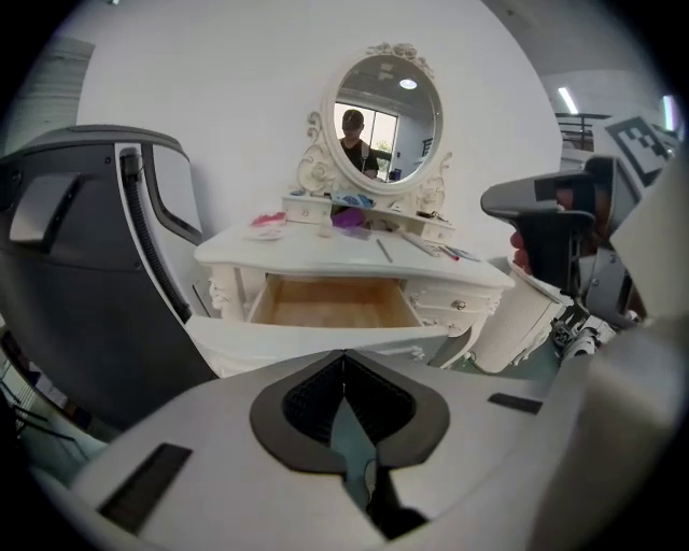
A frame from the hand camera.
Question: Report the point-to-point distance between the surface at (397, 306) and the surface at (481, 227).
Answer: 846 millimetres

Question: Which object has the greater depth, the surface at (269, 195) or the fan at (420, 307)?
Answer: not visible

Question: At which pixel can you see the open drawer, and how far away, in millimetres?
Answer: (335, 305), 422 millimetres

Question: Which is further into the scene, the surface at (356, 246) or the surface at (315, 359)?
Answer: the surface at (356, 246)

